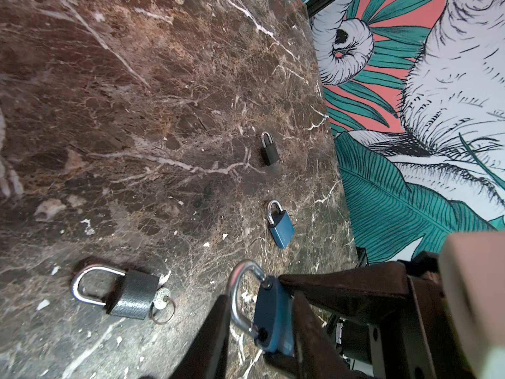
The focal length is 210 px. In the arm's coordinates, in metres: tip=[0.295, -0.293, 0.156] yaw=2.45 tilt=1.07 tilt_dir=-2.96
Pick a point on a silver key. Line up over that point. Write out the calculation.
Silver key: pixel (162, 295)
Going straight down, the gripper lands at: (256, 305)
Error right in the image ~ 0.028 m, ignoring height (the point only appears left of the landing spot because of the viewpoint)
Error up in the image ~ -0.016 m, ignoring height (the point only appears above the landing spot because of the viewpoint)
Image right, in the arm's axes = (cos(yaw), sin(yaw)) = (cos(2.45), sin(2.45)) = (-0.770, 0.638)
Image up, in the arm's axes = (-sin(yaw), cos(yaw)) = (-0.638, -0.770)
Move = error right * image right + error up * image up = 0.028 * (-0.770, 0.638) + (-0.016) * (-0.638, -0.770) = (-0.011, 0.030) m
New position = tip + move = (0.295, -0.293) + (-0.011, 0.030) = (0.284, -0.263) m
Distance to move = sqrt((-0.011)**2 + 0.030**2) = 0.032 m
Lined up already (within 0.02 m)? 0.032 >= 0.02, so no
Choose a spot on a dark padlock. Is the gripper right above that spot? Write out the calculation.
Dark padlock: pixel (269, 149)
Going straight down, the gripper lands at: (256, 305)
Error right in the image ~ 0.180 m
Error up in the image ~ 0.166 m
Image right, in the arm's axes = (cos(yaw), sin(yaw)) = (cos(2.45), sin(2.45)) = (-0.770, 0.638)
Image up, in the arm's axes = (-sin(yaw), cos(yaw)) = (-0.638, -0.770)
Move = error right * image right + error up * image up = 0.180 * (-0.770, 0.638) + 0.166 * (-0.638, -0.770) = (-0.245, -0.013) m
New position = tip + move = (0.295, -0.293) + (-0.245, -0.013) = (0.050, -0.306) m
Distance to move = sqrt((-0.245)**2 + (-0.013)**2) = 0.245 m
Lined up (within 0.02 m)? 0.245 >= 0.02, so no
